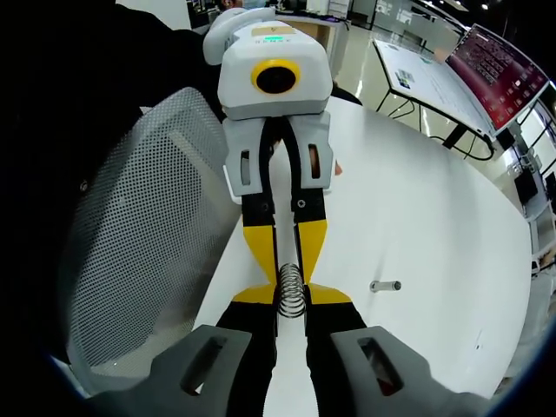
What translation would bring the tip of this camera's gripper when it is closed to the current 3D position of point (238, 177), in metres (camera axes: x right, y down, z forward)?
(-0.037, -0.082, 0.001)

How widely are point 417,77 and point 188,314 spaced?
0.57m

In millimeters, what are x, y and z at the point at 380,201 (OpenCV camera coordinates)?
(153, -8, 268)

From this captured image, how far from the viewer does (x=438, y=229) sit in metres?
0.25

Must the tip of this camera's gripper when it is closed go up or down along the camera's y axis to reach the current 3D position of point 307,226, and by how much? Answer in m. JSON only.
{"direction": "up", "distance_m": 0.048}

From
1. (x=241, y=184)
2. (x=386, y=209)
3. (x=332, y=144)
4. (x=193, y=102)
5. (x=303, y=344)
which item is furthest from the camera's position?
(x=332, y=144)

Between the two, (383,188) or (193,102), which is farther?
(383,188)

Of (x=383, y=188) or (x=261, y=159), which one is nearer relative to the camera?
(x=261, y=159)

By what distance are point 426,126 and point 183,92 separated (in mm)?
2076

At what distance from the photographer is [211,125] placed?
0.629 ft

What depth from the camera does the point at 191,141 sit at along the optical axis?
182mm

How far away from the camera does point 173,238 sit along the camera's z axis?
0.638 ft

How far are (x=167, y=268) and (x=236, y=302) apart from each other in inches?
6.70

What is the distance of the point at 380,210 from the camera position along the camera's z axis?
0.856ft

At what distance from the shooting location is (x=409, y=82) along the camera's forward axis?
0.20 m

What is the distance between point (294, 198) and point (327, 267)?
5.51 inches

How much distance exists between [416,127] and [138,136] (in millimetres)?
1942

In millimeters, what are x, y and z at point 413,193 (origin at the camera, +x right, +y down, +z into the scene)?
(231, -23, 276)

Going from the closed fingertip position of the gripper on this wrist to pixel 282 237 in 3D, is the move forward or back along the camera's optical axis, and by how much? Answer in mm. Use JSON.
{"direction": "forward", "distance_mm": 118}

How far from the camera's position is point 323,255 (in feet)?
0.77

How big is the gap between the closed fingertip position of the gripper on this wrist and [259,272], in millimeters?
108

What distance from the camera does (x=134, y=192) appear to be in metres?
0.14

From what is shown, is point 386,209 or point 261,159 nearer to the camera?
point 261,159

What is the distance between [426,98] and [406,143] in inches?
5.89

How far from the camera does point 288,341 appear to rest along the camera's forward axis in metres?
0.18

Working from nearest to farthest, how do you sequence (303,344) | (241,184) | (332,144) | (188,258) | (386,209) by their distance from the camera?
(241,184) → (303,344) → (188,258) → (386,209) → (332,144)

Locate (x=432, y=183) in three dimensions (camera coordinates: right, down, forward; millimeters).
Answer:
(300, -46, 287)
